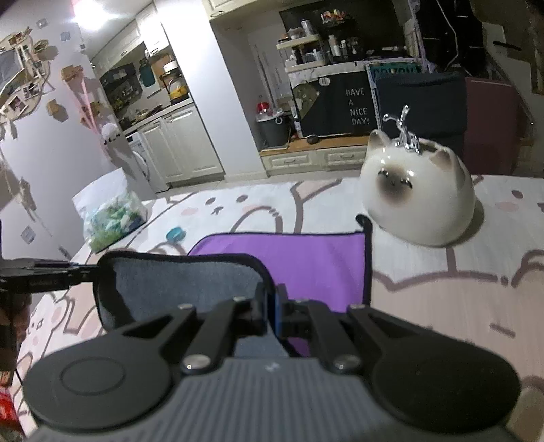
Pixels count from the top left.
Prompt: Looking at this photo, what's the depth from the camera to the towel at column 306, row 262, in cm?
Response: 32.4 centimeters

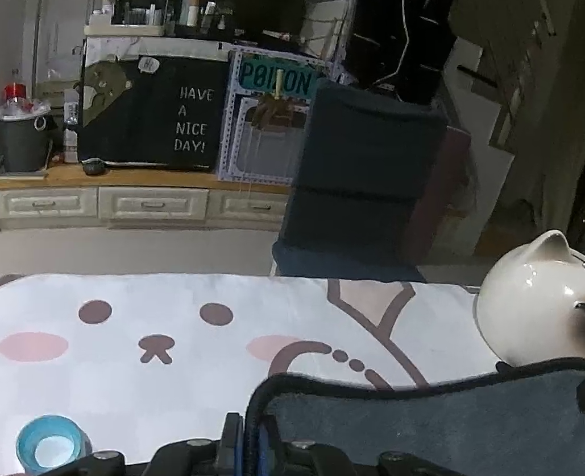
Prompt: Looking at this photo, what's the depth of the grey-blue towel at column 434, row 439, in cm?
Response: 19.3 centimeters

